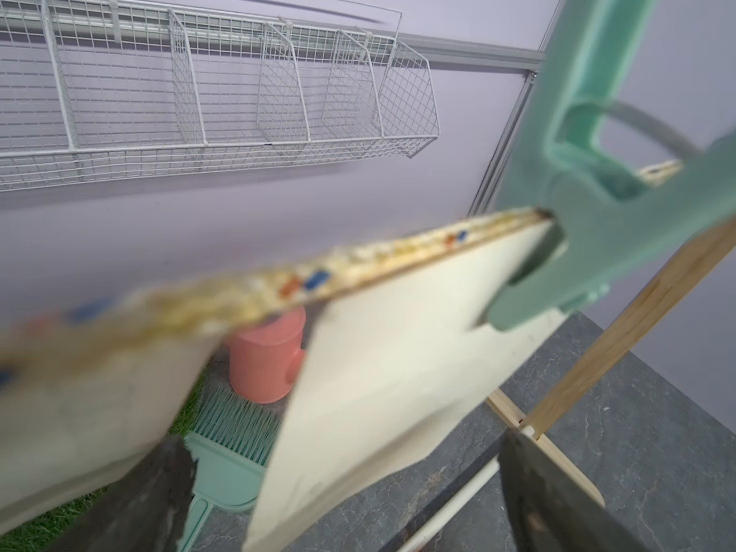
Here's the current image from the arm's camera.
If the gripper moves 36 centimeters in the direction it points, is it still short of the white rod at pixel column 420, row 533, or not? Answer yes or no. No.
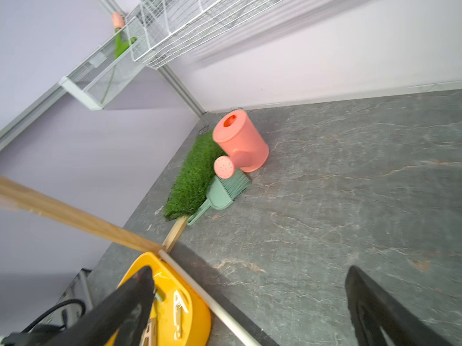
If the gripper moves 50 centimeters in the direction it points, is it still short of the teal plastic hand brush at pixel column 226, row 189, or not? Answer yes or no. No.
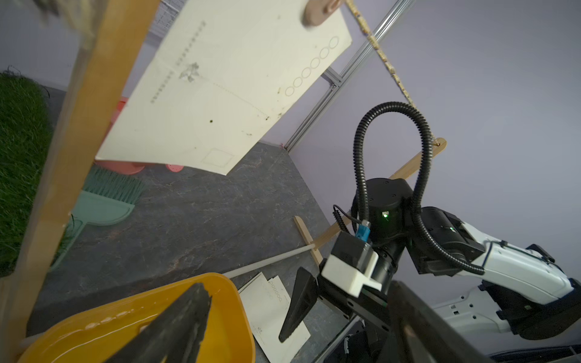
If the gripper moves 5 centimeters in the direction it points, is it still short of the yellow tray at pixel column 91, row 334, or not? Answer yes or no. Yes.
